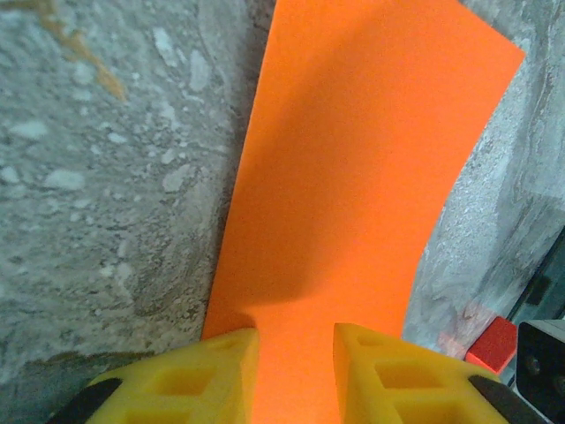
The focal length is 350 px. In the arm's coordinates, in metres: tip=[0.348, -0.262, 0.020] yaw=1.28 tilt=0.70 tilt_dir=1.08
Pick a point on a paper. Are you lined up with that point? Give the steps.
Paper: pixel (353, 177)
Where the gripper would land, going straight down: (279, 330)
Gap right in the picture: about 0.023 m
Gap up in the picture: about 0.040 m
Picture right, in the arm's axes = (cos(yaw), sin(yaw)) = (cos(1.28), sin(1.28)) = (0.287, 0.958)
Picture up, in the arm's axes = (-sin(yaw), cos(yaw)) = (-0.958, 0.287)
Move = gap right * picture right + gap up * picture up = 0.023 * (0.287, 0.958) + 0.040 * (-0.958, 0.287) = (-0.032, 0.034) m
New position = tip + move = (0.348, -0.262) + (-0.032, 0.034) = (0.316, -0.228) m
Distance to move = sqrt((-0.032)^2 + 0.034^2) = 0.047 m
Lined up (within 0.02 m)? 0.047 >= 0.02, so no
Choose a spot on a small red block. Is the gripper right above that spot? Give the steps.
Small red block: pixel (493, 344)
Where the gripper would land, going straight down: (279, 330)
Gap right in the picture: about 0.252 m
Gap up in the picture: about -0.215 m
Picture right, in the arm's axes = (cos(yaw), sin(yaw)) = (cos(1.28), sin(1.28)) = (0.287, 0.958)
Picture up, in the arm's axes = (-sin(yaw), cos(yaw)) = (-0.958, 0.287)
Move = gap right * picture right + gap up * picture up = 0.252 * (0.287, 0.958) + (-0.215) * (-0.958, 0.287) = (0.278, 0.180) m
New position = tip + move = (0.348, -0.262) + (0.278, 0.180) = (0.626, -0.082) m
Distance to move = sqrt(0.278^2 + 0.180^2) = 0.331 m
Lined up (within 0.02 m)? 0.331 >= 0.02, so no
